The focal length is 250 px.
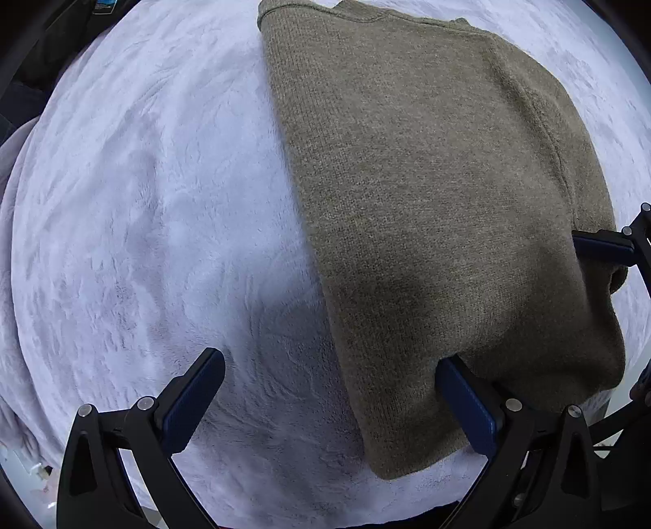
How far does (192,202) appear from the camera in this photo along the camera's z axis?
0.326 feet

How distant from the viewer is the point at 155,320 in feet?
0.329

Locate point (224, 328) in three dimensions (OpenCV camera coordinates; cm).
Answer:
(-4.4, 2.3, 10.0)

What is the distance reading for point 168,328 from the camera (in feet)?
0.325

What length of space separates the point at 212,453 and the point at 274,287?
0.100 metres

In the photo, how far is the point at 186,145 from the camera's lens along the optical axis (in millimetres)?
98

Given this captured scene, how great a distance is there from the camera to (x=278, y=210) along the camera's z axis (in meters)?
0.095

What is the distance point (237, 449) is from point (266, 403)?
0.038 m

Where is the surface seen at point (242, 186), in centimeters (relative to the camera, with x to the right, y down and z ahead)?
(-3.5, -3.7, 9.7)

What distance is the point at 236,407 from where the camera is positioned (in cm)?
10.0

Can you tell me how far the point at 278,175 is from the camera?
9.6 centimetres

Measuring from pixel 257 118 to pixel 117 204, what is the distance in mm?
93

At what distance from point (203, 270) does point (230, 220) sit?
2.5 centimetres

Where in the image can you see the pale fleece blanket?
[143, 204]

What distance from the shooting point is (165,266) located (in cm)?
10.2
